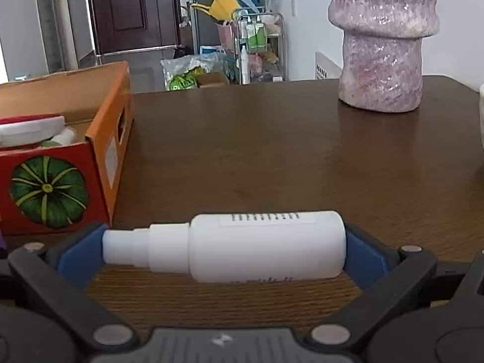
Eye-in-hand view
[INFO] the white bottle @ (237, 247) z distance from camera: 122 mm
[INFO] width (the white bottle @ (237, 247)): 24 mm
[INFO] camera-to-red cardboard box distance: 230 mm
